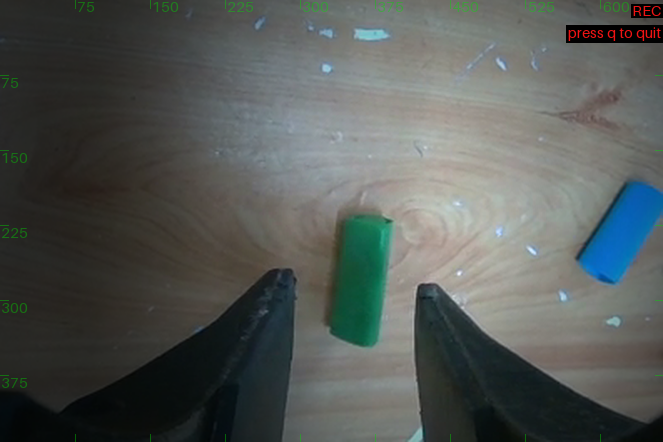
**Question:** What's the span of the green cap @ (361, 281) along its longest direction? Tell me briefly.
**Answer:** About 3.2 centimeters.

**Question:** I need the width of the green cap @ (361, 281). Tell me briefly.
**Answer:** Looks like 1.3 centimeters.

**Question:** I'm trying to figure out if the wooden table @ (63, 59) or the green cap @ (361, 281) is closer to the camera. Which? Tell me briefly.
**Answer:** The wooden table, I think.

